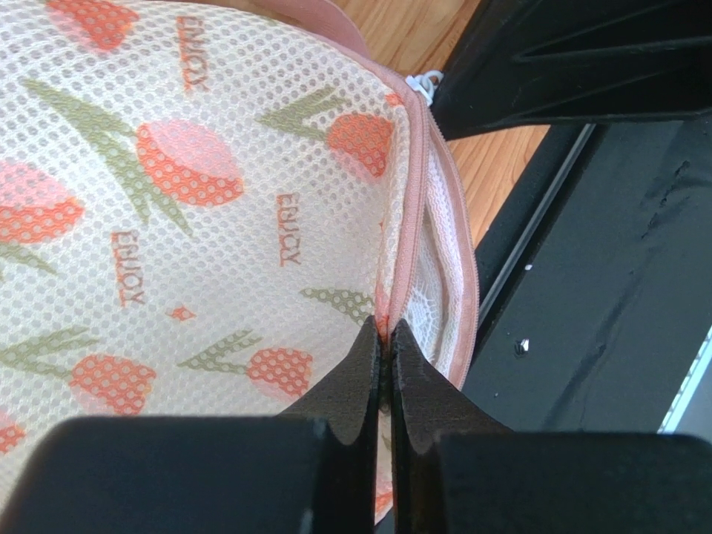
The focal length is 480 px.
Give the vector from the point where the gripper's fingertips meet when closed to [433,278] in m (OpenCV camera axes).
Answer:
(0.016, -0.017, 0.007)

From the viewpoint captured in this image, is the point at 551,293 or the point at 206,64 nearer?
the point at 206,64

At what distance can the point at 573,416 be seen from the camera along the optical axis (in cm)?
23.5

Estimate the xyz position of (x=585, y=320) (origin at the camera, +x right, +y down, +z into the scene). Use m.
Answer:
(0.117, 0.027, 0.236)

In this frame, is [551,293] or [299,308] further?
[551,293]

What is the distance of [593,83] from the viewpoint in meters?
0.130

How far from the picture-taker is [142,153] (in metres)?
0.142

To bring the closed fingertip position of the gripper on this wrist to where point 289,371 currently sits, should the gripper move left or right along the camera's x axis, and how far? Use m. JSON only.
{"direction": "left", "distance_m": 0.031}

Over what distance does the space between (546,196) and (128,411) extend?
0.653 feet

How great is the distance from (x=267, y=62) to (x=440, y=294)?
88 millimetres

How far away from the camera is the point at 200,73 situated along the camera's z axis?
140mm

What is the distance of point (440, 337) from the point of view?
159 mm

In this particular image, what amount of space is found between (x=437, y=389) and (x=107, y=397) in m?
0.106

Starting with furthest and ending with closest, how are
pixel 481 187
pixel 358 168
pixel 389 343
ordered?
1. pixel 481 187
2. pixel 358 168
3. pixel 389 343

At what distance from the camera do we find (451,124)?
5.76 inches

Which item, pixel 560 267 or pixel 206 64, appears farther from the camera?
pixel 560 267

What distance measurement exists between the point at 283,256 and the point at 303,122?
4.1 centimetres

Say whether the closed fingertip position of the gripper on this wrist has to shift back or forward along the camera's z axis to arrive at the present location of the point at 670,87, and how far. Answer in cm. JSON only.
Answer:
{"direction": "back", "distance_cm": 2.7}

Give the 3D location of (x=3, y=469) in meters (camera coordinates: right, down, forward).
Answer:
(-0.099, 0.057, 0.141)

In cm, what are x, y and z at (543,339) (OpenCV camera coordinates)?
(9.3, 3.6, 23.1)

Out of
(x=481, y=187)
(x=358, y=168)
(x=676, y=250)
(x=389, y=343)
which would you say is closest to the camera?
(x=389, y=343)

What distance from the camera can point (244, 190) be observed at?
5.84 inches

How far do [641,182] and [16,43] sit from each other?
10.35 inches

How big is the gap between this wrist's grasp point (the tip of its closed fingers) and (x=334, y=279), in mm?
24

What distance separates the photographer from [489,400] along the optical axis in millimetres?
226

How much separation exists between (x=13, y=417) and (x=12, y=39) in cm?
10.4

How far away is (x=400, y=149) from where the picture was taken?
140 millimetres
